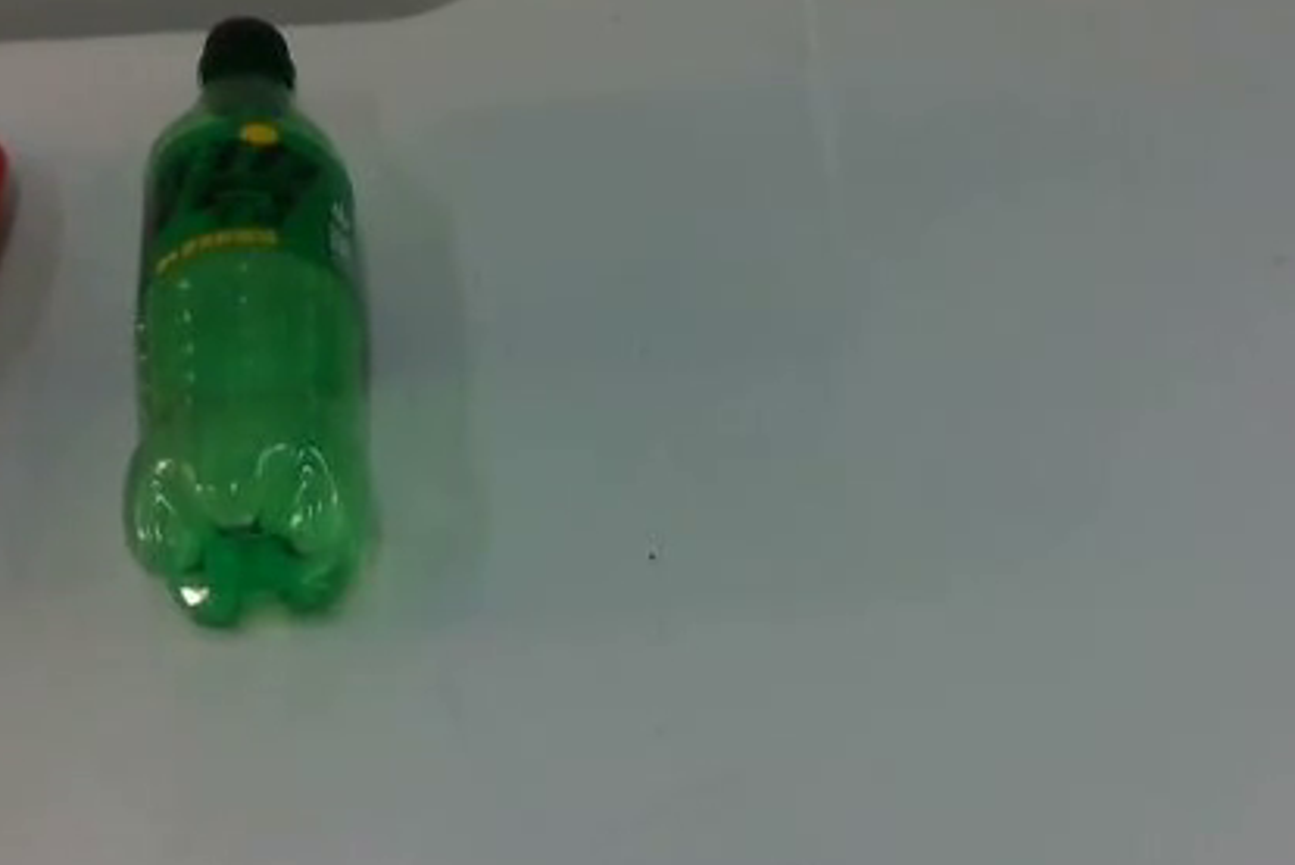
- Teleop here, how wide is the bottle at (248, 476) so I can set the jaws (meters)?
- 0.061 meters
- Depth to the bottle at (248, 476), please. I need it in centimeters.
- 49.0 centimeters
